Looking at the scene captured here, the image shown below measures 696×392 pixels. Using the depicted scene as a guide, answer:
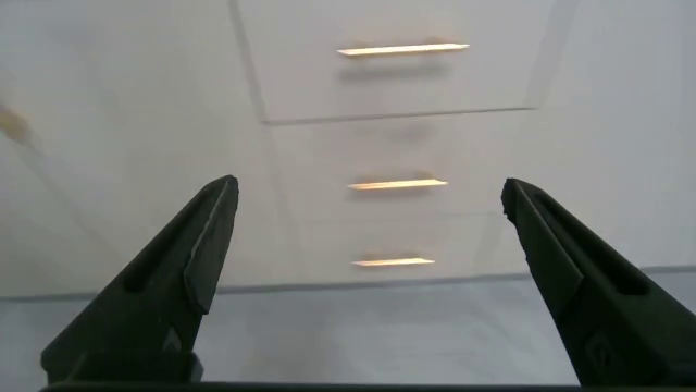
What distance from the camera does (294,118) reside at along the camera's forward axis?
20.29 inches

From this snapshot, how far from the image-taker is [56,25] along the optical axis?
425mm

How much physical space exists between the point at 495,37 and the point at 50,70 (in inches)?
22.34

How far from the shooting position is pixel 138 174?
23.33 inches

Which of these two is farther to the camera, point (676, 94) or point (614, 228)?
point (614, 228)

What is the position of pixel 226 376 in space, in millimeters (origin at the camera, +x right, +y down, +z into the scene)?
(-268, 407, 802)

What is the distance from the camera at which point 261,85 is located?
0.48 m

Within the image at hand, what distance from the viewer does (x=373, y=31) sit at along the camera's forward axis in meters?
0.43

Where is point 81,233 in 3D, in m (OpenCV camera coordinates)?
(-0.523, 0.076, 0.705)

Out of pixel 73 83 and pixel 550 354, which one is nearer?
pixel 73 83

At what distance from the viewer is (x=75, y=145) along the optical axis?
1.805ft

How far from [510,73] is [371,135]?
20.3cm

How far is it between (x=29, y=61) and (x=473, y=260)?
0.80 metres

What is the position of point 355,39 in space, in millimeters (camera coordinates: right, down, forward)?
(11, -190, 438)

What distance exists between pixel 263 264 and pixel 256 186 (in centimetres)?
22.6

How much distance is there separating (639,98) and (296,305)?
78.9cm

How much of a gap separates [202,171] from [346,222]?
265mm

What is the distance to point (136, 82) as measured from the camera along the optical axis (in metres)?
0.47

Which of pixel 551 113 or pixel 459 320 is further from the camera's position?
pixel 459 320

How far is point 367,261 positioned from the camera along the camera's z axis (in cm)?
75.6

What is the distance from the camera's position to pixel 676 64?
0.47 metres
